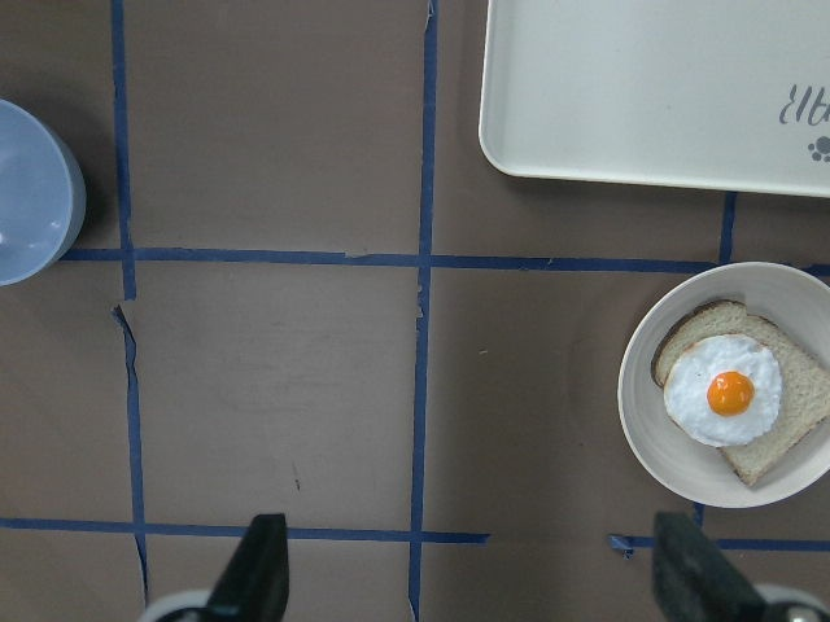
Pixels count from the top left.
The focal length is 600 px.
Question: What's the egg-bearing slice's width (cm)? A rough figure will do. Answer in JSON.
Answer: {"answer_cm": 9}

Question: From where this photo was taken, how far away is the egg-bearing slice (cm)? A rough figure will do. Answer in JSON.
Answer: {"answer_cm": 47}

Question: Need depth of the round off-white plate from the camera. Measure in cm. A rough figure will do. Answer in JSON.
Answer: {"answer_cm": 47}

